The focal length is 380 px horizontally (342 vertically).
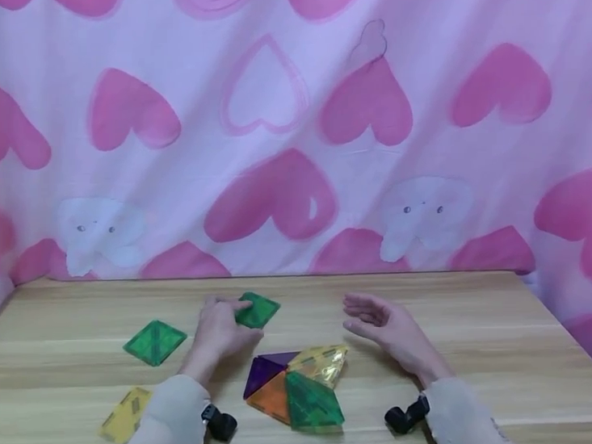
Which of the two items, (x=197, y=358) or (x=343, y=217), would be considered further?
(x=343, y=217)

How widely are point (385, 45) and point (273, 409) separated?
60.6 cm

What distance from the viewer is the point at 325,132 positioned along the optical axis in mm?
637

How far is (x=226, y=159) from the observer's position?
0.625 metres

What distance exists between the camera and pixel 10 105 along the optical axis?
1.719 ft

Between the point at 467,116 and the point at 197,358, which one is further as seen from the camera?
the point at 467,116

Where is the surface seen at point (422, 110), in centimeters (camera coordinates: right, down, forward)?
(20.5, -20.3, 62.8)

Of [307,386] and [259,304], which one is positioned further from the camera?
[259,304]

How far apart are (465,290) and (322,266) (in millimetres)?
265

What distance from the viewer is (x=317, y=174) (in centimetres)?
68.1

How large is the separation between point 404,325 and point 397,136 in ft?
1.118

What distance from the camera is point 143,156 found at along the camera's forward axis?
601mm

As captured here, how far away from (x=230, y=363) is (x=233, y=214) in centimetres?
27.7

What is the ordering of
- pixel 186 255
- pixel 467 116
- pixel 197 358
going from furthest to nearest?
pixel 186 255
pixel 467 116
pixel 197 358

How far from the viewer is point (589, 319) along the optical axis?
0.677 meters

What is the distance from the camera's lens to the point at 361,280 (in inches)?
30.37

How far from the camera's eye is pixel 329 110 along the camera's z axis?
2.009 ft

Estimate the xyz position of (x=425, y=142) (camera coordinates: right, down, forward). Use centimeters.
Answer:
(22.0, -15.1, 65.9)

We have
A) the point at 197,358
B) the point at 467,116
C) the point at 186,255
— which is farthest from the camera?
the point at 186,255

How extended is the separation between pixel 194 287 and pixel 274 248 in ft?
0.607

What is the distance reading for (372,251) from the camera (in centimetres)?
75.8

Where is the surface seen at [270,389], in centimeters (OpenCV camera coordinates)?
(-3.7, 26.1, 53.3)

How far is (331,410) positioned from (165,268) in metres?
0.419
